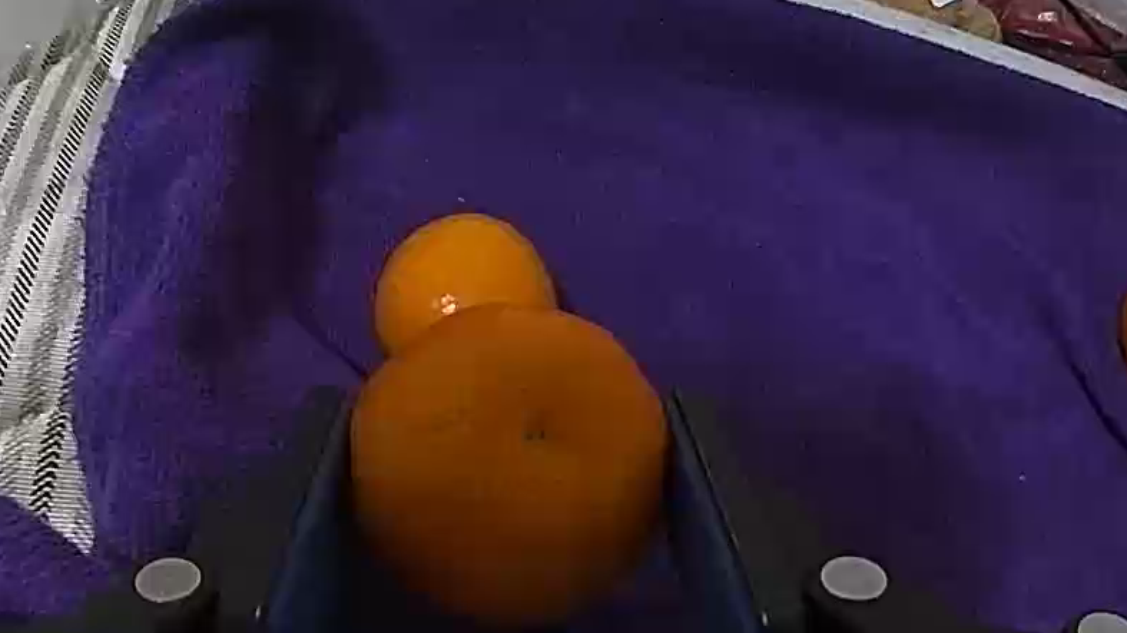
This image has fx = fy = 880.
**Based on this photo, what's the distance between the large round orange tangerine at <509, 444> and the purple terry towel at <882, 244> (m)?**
Around 0.168 meters.

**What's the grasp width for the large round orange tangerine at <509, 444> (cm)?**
Around 3.9 centimeters.

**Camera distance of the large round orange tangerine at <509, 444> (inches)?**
Around 3.8 inches.

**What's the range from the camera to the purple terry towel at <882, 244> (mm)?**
Around 228 millimeters.

